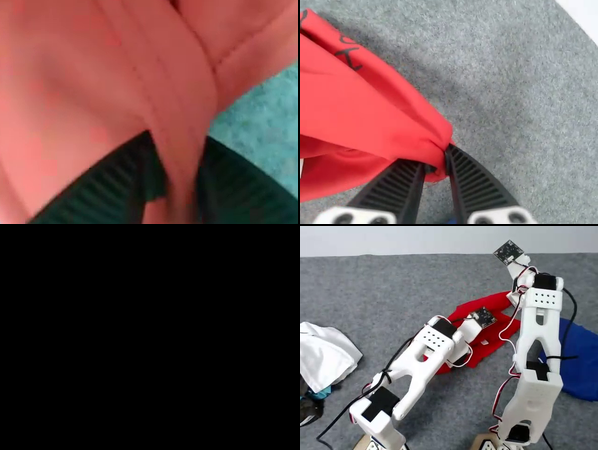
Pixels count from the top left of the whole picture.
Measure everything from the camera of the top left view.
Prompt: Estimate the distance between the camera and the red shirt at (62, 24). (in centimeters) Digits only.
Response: 14.1

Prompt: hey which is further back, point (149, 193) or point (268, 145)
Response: point (268, 145)

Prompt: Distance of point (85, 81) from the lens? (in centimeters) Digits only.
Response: 14.2

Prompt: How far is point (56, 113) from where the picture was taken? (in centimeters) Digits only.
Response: 14.9

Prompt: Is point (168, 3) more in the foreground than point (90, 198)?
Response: no

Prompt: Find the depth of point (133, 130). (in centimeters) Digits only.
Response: 13.9

